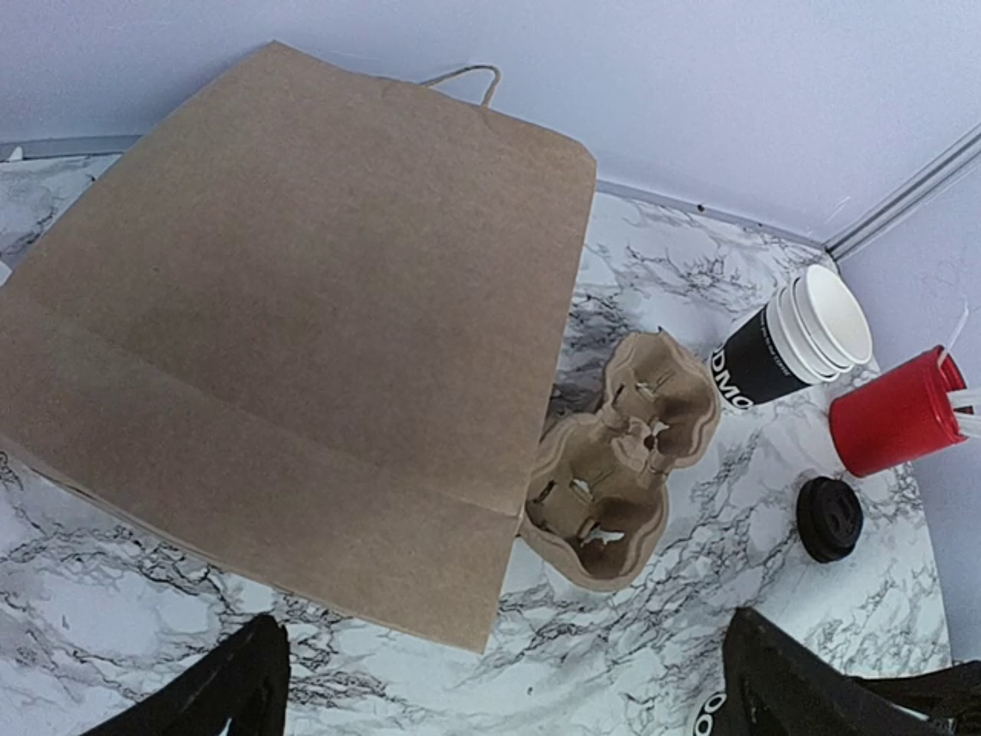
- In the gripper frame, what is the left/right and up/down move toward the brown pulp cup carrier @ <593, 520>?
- The sideways and vertical offset from the gripper's axis to the brown pulp cup carrier @ <593, 520> is 0.064 meters to the right and 0.151 meters down.
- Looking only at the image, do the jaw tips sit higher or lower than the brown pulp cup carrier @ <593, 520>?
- In the image, the jaw tips appear lower than the brown pulp cup carrier @ <593, 520>.
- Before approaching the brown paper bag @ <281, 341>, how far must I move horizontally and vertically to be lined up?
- Approximately 0.094 meters to the left and 0.016 meters up.
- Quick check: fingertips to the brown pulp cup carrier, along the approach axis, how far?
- Estimated 0.216 meters.
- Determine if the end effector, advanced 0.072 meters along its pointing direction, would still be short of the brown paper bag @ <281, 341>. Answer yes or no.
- yes
